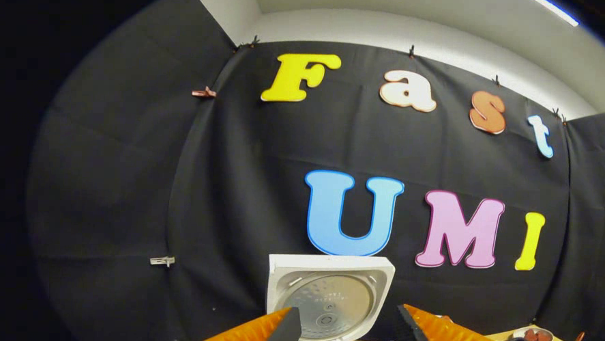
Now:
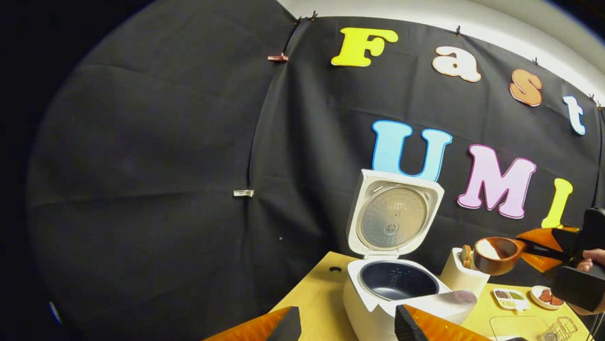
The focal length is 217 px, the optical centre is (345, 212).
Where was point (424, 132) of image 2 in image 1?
[369, 181]
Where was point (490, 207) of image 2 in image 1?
[454, 262]
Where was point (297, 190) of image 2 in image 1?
[220, 257]
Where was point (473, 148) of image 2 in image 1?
[431, 196]
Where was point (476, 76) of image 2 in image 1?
[431, 104]
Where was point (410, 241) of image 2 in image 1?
[357, 328]
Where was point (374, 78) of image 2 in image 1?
[310, 116]
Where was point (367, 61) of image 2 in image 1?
[302, 94]
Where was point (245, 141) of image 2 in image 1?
[161, 197]
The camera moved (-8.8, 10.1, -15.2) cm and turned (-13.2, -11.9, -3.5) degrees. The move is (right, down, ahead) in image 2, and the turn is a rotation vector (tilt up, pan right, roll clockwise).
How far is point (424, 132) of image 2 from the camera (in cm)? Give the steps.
In image 1: (369, 181)
Lens distortion: too large to triangulate
Estimated depth ≈ 78.4 cm
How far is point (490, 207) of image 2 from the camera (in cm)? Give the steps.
In image 1: (454, 262)
Lens distortion: too large to triangulate
Estimated depth ≈ 78.6 cm
